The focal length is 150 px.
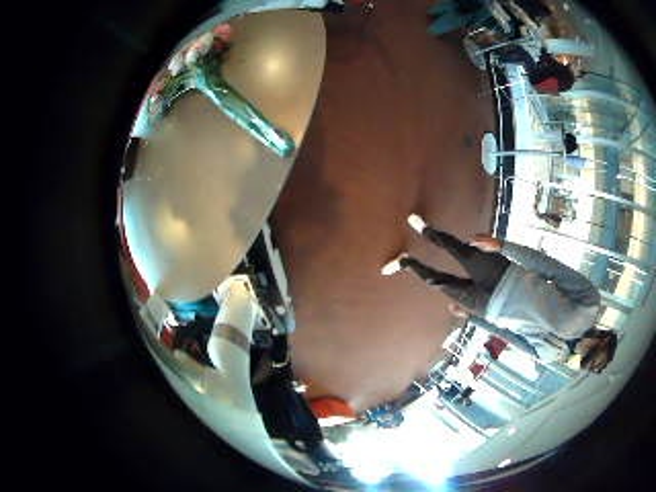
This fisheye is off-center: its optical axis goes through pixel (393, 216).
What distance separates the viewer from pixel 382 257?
125.7 cm

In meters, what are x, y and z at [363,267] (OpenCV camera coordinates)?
(-0.241, 0.408, 1.183)

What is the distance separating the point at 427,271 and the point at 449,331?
2.487 meters

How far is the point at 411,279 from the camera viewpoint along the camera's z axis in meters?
1.511

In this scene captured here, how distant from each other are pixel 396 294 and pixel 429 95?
6.447ft

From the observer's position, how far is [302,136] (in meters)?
0.225

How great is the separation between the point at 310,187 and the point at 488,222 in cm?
249.1

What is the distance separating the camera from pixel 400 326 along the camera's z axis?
1621 millimetres

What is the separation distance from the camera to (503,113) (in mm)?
1825

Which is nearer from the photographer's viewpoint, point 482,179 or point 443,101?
point 443,101

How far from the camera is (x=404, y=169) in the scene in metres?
1.205

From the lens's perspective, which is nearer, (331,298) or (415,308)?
(331,298)

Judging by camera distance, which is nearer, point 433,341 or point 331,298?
point 331,298

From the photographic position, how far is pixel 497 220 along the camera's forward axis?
2.226 metres

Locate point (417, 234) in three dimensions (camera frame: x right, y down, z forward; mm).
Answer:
(217, 170, 1419)

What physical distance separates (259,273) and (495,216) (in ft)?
9.450

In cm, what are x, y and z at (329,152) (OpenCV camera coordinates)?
(-40.8, -40.1, 88.0)

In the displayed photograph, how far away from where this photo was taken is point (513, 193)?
1.948 meters

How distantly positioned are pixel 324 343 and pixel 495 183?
120.08 inches

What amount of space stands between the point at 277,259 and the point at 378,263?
0.757 m

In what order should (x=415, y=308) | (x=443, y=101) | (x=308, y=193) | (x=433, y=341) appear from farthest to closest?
1. (x=433, y=341)
2. (x=415, y=308)
3. (x=443, y=101)
4. (x=308, y=193)

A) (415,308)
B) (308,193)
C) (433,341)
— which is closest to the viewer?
(308,193)

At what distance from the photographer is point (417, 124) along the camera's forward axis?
118.3 cm
